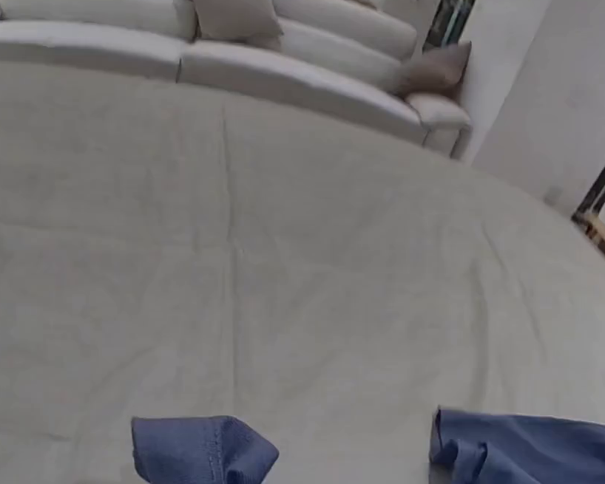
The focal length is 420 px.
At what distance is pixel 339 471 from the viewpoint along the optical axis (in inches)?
10.52

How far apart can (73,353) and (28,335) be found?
0.128 ft

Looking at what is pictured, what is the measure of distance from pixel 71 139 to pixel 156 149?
0.121 meters

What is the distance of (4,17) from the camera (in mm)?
1730

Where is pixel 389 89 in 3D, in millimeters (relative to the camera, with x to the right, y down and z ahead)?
(473, -810, 2141)

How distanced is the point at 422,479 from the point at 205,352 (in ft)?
0.653

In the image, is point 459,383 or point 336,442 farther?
point 459,383

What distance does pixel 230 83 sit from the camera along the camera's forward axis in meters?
1.747

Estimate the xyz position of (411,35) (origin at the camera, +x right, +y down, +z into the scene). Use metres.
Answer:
(0.666, -1.214, 2.272)

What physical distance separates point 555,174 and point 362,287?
2012 millimetres

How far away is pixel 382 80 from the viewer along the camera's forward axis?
7.337 feet

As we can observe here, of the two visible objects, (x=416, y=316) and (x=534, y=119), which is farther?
(x=534, y=119)

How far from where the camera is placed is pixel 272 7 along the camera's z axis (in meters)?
2.029

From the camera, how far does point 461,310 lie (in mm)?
493

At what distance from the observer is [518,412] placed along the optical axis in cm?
38.8

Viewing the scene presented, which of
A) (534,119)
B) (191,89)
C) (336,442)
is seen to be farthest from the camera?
(534,119)

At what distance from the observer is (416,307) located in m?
0.459

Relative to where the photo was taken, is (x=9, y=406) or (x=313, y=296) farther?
(x=313, y=296)

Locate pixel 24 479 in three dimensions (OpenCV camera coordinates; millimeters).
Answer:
(-159, 135, 178)

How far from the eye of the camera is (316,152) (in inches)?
28.98

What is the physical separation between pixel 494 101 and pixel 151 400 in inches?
77.71

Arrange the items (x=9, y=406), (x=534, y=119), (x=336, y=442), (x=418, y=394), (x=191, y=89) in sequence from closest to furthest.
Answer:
(x=9, y=406) → (x=336, y=442) → (x=418, y=394) → (x=191, y=89) → (x=534, y=119)

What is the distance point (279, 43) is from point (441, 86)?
844 mm
